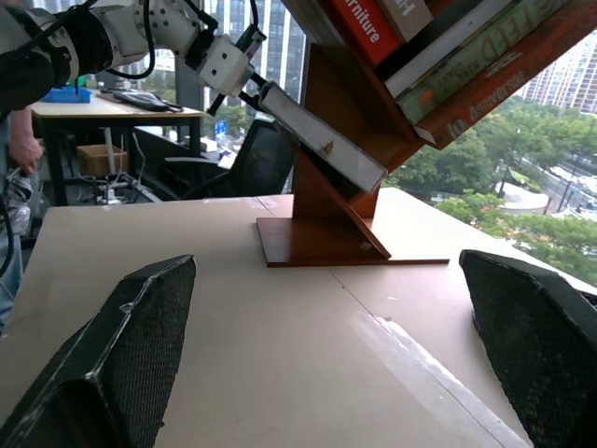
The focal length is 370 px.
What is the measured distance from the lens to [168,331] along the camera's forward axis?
82 millimetres

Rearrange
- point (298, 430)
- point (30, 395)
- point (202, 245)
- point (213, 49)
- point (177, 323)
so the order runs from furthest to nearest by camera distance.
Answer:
point (202, 245), point (213, 49), point (298, 430), point (177, 323), point (30, 395)

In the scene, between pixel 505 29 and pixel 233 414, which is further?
pixel 505 29

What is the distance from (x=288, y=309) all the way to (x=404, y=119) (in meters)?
0.28

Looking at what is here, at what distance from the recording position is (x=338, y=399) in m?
0.32

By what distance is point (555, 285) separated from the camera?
7.2 centimetres

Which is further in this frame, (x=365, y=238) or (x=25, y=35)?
(x=365, y=238)

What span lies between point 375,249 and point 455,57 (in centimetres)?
29.4

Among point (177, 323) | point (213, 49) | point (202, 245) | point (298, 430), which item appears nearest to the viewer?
point (177, 323)

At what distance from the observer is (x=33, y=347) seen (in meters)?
0.34

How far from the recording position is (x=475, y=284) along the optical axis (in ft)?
0.31

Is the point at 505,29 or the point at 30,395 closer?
the point at 30,395

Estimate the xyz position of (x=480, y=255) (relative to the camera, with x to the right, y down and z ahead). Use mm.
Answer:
(47, 8, 92)

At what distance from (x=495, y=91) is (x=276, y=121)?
260 millimetres

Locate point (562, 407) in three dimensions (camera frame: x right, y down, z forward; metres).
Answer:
(0.047, 0.032, 0.064)

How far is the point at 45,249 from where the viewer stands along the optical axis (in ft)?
1.66

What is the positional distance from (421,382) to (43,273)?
0.45 meters

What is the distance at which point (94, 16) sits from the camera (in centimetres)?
36.0

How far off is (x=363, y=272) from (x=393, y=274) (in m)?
0.04

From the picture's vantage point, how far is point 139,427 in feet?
0.22

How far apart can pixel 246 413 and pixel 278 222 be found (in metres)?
0.40

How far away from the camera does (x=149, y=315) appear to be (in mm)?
74

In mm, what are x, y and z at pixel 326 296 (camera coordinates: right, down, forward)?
(41, 91, 462)
